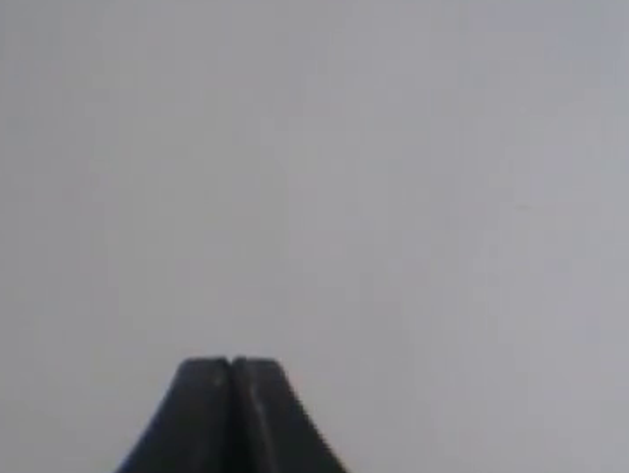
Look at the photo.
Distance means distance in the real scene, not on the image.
> how far is it the spot at (209, 316) to the spot at (557, 123)
A rough figure will do. Reply in plain English.
The vector from the spot at (209, 316) to the spot at (557, 123) has a length of 295 millimetres.
> Need depth of the spot at (543, 296) from the camera. A rough figure will do. Reply in plain English.
In this image, the depth of the spot at (543, 296) is roughly 673 millimetres.
> Where along the depth axis is the spot at (137, 179), counting from the camera? A rough figure will do. Reply in plain English.
Measured from the camera, the spot at (137, 179) is 658 millimetres away.
> Camera-to-spot at (621, 337) range? A rough figure will do. Reply in plain English.
From the viewpoint of this photo, the spot at (621, 337) is 677 millimetres away.
> What's the spatial distance between the spot at (621, 337) and the spot at (231, 140)? A rough figure will do. Reply in plain English.
The vector from the spot at (621, 337) to the spot at (231, 140) has a length of 322 millimetres.
> Based on this photo, what's the distance between the spot at (137, 179) and the spot at (546, 185)? A rough figure will do. Reply in plain English.
The vector from the spot at (137, 179) to the spot at (546, 185) has a length of 305 millimetres.
